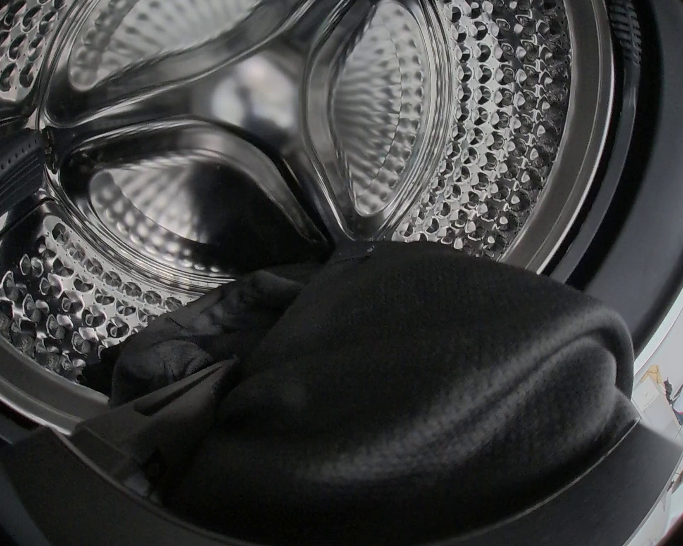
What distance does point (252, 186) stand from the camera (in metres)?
0.202

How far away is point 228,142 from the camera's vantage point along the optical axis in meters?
0.161

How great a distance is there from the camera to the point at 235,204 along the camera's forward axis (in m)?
0.211

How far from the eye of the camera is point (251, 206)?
0.719 feet

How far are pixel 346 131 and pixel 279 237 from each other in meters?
0.148

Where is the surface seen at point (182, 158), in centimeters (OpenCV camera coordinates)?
(-15.2, -10.7, 15.7)

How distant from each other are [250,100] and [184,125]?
0.064 meters

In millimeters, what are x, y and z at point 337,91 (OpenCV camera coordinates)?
(-3, -176, 167)

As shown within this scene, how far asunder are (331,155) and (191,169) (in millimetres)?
147

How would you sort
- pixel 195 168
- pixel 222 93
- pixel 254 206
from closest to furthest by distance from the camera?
pixel 222 93 → pixel 195 168 → pixel 254 206

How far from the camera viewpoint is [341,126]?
19.5 centimetres

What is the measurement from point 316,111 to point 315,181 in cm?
7.6

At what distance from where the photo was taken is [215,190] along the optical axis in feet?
0.636

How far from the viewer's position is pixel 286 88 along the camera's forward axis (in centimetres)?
14.5

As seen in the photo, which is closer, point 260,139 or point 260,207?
point 260,139

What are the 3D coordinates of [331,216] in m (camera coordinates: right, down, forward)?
(-0.014, -0.073, 0.272)

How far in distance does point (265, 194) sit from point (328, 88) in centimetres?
12.6

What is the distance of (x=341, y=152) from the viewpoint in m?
0.216

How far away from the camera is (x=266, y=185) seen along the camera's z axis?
0.678ft

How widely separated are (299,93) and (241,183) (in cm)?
10.6

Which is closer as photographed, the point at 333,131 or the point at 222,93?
the point at 222,93

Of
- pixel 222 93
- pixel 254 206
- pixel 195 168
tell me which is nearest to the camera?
pixel 222 93

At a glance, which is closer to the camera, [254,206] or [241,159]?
[241,159]
